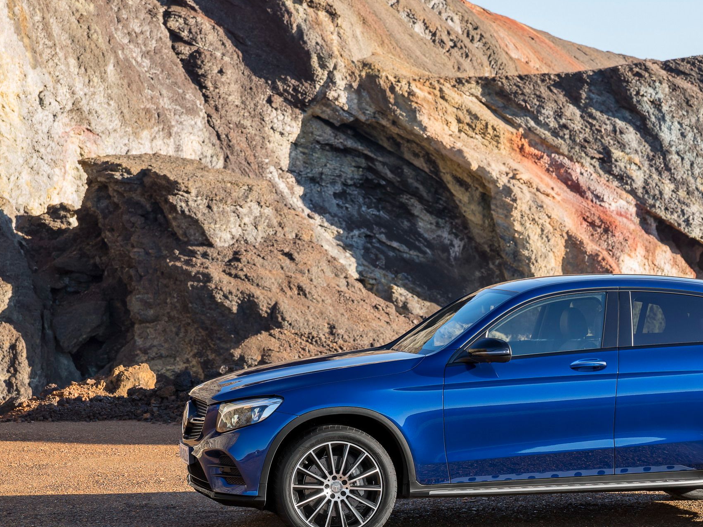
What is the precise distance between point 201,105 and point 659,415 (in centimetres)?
1884

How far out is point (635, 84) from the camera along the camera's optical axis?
2690 cm

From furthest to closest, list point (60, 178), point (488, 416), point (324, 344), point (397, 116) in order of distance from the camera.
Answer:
1. point (397, 116)
2. point (60, 178)
3. point (324, 344)
4. point (488, 416)

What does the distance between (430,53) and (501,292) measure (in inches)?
1144

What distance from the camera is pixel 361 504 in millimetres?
6252

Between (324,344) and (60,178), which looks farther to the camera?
(60,178)

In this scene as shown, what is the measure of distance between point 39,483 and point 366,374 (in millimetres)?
3926

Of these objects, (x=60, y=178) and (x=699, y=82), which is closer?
(x=60, y=178)

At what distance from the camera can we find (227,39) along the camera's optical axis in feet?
82.5

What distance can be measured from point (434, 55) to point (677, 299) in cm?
2938

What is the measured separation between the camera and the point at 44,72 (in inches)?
820

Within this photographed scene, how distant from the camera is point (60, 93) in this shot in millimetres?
21059

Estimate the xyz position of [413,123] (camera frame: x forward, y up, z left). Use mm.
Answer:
(24526, 3372, -1482)

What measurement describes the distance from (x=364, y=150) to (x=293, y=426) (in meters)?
19.7

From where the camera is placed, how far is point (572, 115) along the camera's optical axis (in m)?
26.2

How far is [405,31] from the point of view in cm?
3485

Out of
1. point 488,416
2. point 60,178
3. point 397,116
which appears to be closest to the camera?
point 488,416

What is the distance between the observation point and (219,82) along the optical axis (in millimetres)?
24349

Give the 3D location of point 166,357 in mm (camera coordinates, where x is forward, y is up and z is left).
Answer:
(17266, -1541, 3040)

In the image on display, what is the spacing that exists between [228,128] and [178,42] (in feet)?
8.44

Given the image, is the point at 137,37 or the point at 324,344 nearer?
the point at 324,344

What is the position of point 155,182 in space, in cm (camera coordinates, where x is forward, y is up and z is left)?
(1830, 144, 344)

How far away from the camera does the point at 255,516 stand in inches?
287
